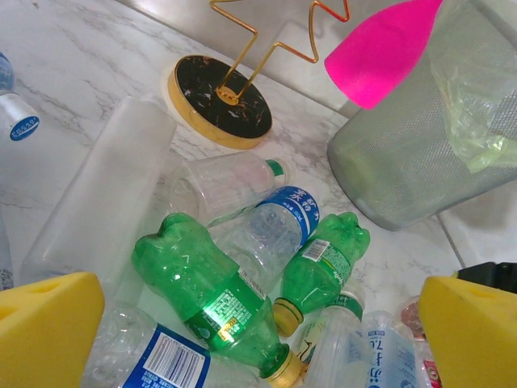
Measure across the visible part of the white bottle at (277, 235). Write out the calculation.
Physical size: about 5.8 cm
Edge pixels: (252, 210), (295, 253)
Size in pixels = sqrt((295 - 252)^2 + (253 - 210)^2) = 61 px
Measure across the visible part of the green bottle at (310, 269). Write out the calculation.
Physical size: about 5.7 cm
Edge pixels: (294, 256), (339, 291)
Size in pixels = sqrt((339 - 294)^2 + (291 - 256)^2) = 57 px
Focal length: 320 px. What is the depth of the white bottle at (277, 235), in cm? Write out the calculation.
Depth = focal length * physical size / size in pixels = 320 * 5.8 / 61 = 30.4 cm
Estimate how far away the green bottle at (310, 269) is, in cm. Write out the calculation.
Depth = focal length * physical size / size in pixels = 320 * 5.7 / 57 = 32.0 cm
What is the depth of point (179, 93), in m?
0.383
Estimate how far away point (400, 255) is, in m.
0.519
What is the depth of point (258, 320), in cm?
23.2
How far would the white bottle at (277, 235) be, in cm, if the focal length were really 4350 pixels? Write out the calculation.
Depth = focal length * physical size / size in pixels = 4350 * 5.8 / 61 = 413.6 cm
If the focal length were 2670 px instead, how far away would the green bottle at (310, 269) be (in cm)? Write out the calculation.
Depth = focal length * physical size / size in pixels = 2670 * 5.7 / 57 = 267.0 cm
